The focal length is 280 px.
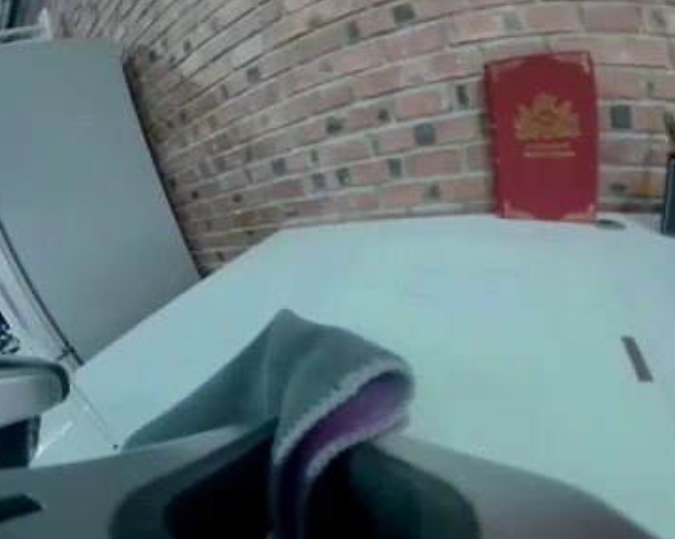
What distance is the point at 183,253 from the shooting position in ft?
2.93

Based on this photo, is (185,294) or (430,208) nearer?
(185,294)

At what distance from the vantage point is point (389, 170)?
1.950ft

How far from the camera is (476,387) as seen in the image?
211 mm

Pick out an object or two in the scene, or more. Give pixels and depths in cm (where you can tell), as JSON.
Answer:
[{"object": "red book", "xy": [543, 138], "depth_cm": 39.7}, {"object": "cloth", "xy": [332, 391]}, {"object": "board", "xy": [530, 345], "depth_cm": 23.3}]

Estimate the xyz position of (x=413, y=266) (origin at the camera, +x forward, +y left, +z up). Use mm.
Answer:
(418, -114, 5)

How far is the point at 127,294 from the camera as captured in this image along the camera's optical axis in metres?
0.70

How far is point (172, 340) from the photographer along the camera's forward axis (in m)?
0.37

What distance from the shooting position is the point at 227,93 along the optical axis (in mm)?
643

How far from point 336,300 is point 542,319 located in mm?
243

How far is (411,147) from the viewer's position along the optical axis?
1.817 feet

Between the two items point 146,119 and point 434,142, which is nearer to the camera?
point 434,142

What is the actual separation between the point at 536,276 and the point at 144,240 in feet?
3.12

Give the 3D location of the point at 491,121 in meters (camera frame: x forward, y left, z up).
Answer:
(0.441, -0.270, 0.257)

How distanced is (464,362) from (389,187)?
1.498 feet

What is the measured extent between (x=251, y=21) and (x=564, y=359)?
82.8 cm

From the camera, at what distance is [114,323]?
65.2 cm

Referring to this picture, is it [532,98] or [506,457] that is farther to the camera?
[532,98]
